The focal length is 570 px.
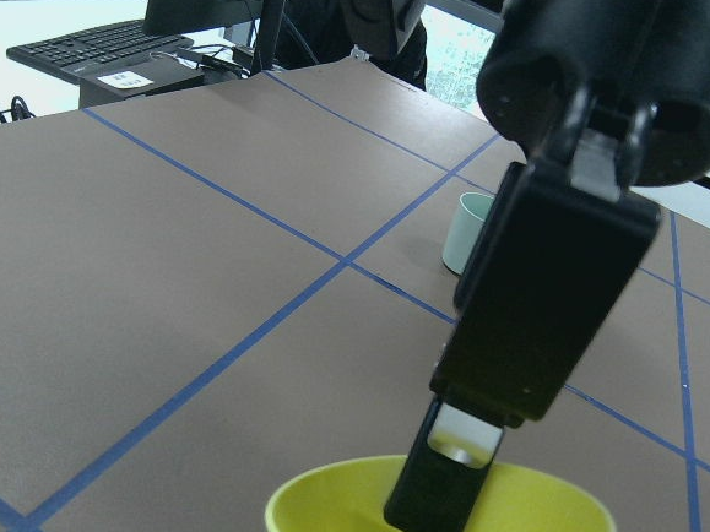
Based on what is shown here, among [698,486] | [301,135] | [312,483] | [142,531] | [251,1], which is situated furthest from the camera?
[251,1]

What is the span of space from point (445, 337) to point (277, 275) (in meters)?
0.183

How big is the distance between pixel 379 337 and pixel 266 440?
0.170m

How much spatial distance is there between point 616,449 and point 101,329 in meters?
0.465

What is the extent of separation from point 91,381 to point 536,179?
1.230ft

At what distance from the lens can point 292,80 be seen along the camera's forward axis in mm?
1078

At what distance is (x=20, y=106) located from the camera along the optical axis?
0.726m

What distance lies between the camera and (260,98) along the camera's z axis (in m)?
0.951

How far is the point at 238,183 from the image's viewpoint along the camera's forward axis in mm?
704

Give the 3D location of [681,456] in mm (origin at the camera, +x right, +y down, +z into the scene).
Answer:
(319, 187, 547)

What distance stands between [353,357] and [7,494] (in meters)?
0.276

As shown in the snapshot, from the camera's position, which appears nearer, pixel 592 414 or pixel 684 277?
pixel 592 414

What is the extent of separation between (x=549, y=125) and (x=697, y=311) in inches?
31.78

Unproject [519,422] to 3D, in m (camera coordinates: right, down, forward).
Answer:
(0.049, 0.047, 0.168)

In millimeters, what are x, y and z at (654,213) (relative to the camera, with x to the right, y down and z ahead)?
(67, -12, 127)

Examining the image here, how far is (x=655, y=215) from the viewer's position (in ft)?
0.415

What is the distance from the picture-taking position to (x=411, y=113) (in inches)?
45.53

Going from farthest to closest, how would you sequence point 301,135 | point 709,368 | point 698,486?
point 301,135, point 709,368, point 698,486

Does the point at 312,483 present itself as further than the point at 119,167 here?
No

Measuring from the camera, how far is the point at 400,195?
823mm

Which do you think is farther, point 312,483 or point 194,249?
point 194,249

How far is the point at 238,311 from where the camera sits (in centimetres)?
51.5

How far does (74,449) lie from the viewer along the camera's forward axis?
0.364 meters
